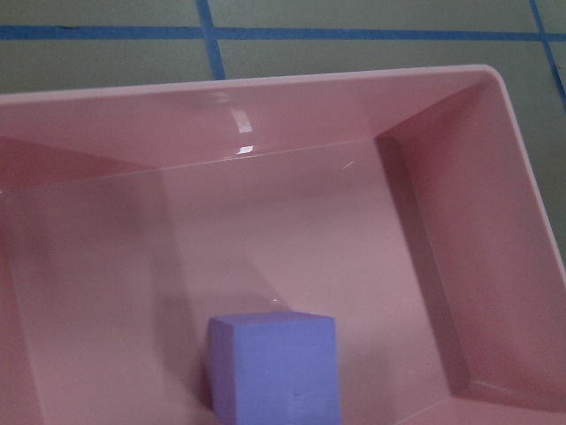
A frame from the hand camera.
is the purple block at (274, 367) nearer to camera compared to pixel (213, 352) Yep
Depth estimate for pixel (149, 73), please. Give it in centimeters. 29.2 centimetres
Could you tell me how far apart the purple block at (274, 367) and pixel (437, 350) really are, in centimeters? 17.9 centimetres
Give an estimate of the distance between pixel (423, 332) and pixel (343, 71). Give it in centimeters. 23.0 centimetres
Which one's further back, pixel (57, 211) or pixel (343, 71)? Pixel (343, 71)
I need to know which is nearer the camera, pixel (220, 259) or pixel (423, 332). Pixel (220, 259)
Using depth, how far is pixel (57, 211) from pixel (149, 73), in centimeters? 11.5 centimetres
